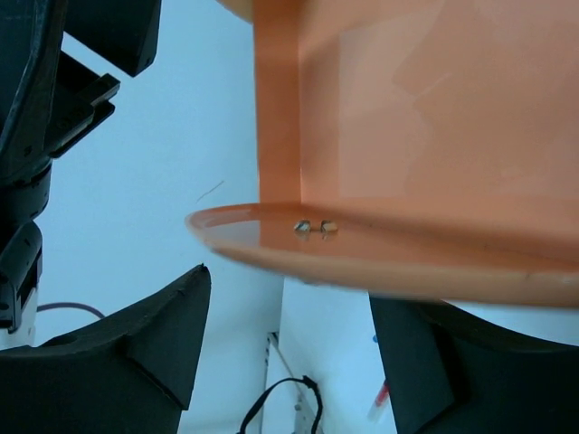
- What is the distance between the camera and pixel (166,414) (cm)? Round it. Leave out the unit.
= 10
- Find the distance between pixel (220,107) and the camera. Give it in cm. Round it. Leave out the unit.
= 76
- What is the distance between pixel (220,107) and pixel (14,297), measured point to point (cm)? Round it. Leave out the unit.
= 59
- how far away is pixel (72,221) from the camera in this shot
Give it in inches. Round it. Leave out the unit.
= 28
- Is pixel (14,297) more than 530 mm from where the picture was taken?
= no
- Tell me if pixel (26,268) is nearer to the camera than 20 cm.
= no
